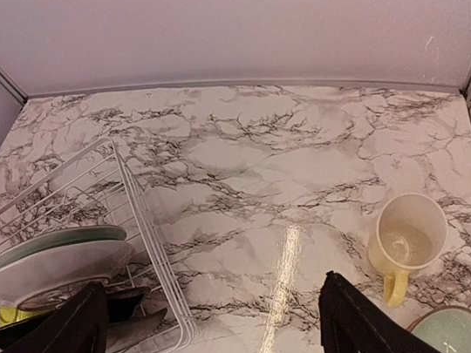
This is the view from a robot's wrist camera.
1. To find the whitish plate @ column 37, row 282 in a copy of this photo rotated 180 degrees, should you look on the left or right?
right
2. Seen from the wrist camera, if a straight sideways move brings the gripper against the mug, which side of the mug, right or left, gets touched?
left
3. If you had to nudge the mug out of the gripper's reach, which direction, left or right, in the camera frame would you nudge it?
right
